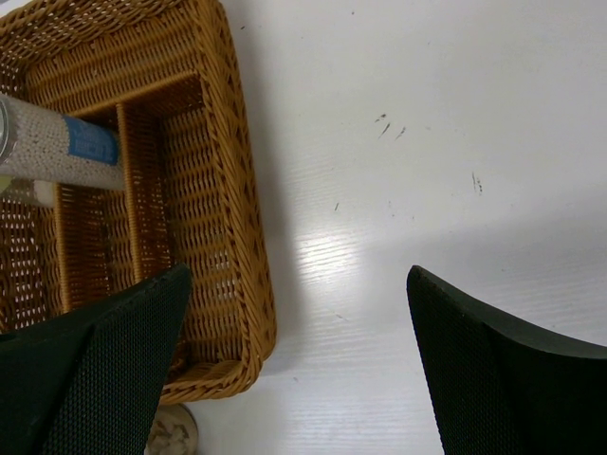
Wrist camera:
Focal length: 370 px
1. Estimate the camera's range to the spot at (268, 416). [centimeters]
34.3
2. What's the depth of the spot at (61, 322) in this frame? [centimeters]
8.7
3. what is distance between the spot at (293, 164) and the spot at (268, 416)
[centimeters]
23.5
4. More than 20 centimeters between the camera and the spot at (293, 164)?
Yes
